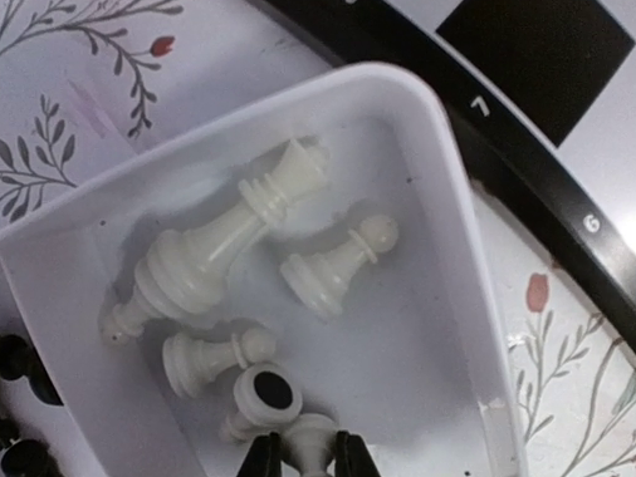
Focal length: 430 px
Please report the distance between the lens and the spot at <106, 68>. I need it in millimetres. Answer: 92 millimetres
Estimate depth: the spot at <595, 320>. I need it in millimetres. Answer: 91 millimetres
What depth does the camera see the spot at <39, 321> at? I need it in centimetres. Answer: 7.2 centimetres
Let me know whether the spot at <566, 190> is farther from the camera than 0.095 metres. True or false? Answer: false
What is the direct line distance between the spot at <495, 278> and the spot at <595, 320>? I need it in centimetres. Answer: 3.1 centimetres
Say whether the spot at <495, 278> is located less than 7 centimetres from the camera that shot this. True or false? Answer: false
